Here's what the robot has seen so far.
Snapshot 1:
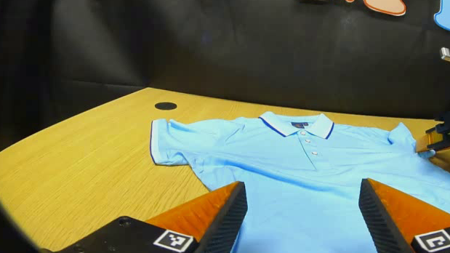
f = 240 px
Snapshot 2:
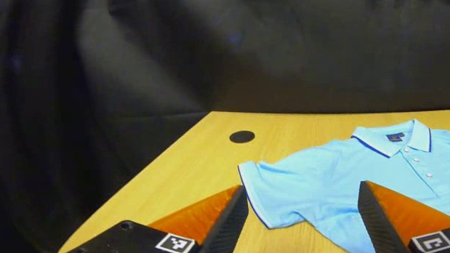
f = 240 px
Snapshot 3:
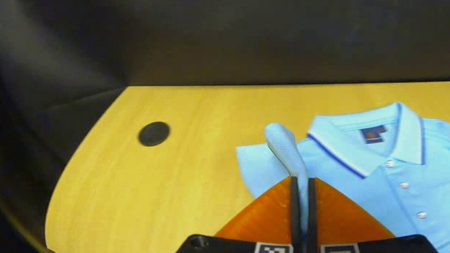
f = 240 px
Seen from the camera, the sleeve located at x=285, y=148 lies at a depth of 16 centimetres.
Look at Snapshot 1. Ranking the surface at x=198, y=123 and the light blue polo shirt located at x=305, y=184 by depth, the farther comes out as the surface at x=198, y=123.
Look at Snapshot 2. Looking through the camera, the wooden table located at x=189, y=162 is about 43 centimetres away.
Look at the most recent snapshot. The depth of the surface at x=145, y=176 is 29 centimetres.
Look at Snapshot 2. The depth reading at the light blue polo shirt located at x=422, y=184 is 24 centimetres.
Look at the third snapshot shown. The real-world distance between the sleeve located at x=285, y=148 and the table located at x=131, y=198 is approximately 22 centimetres.
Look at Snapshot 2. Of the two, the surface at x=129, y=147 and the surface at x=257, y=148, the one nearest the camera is the surface at x=257, y=148.
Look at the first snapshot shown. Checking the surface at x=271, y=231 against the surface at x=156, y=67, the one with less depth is the surface at x=271, y=231.
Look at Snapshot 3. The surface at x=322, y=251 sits 7 centimetres from the camera.
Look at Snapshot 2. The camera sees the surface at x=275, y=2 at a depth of 43 centimetres.
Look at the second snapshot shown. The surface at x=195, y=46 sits 55 centimetres from the camera.
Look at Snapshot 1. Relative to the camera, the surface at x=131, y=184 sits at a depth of 28 centimetres.
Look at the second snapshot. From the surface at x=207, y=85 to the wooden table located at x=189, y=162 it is 26 centimetres.
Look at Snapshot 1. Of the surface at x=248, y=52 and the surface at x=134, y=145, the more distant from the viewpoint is the surface at x=248, y=52.
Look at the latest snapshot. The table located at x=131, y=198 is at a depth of 27 centimetres.
